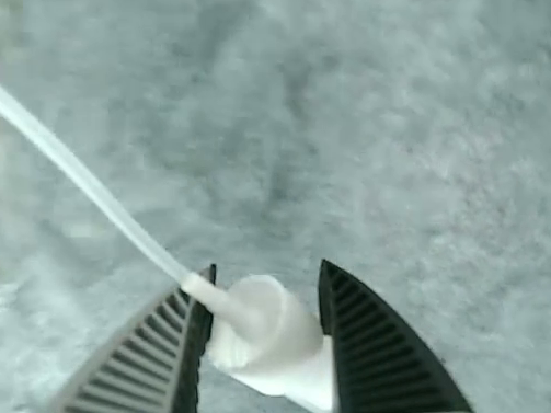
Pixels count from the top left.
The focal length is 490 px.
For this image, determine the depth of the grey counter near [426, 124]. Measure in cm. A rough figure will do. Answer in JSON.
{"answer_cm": 16}
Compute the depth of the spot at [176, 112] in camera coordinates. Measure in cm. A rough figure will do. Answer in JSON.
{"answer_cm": 17}
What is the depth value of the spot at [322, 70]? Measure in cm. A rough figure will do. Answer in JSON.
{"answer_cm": 16}
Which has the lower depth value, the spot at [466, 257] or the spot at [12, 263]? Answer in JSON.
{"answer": "spot at [466, 257]"}
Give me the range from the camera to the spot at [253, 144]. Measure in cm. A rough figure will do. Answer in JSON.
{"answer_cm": 17}
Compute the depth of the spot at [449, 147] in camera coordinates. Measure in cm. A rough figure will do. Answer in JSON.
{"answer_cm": 16}
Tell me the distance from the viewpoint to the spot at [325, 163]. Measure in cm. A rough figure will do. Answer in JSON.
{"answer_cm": 17}
